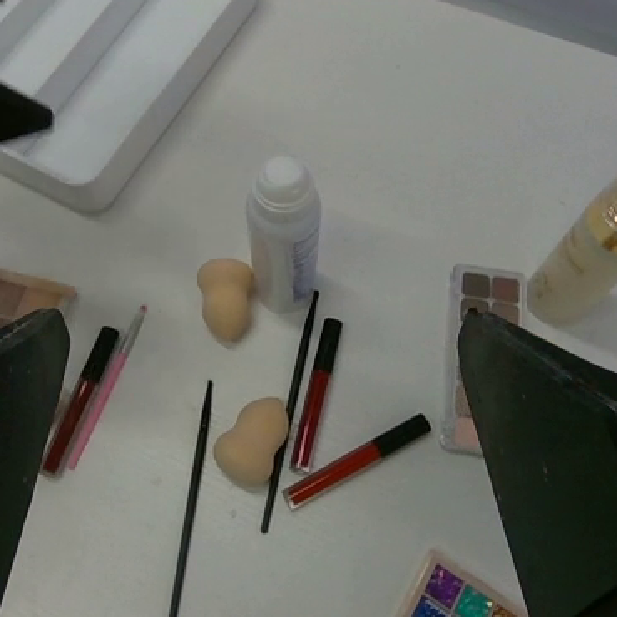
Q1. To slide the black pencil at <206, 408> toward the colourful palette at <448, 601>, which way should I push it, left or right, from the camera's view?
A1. right

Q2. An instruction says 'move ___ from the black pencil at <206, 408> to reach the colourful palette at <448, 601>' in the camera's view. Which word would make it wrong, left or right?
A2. left

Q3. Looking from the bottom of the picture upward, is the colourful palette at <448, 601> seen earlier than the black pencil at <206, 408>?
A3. yes

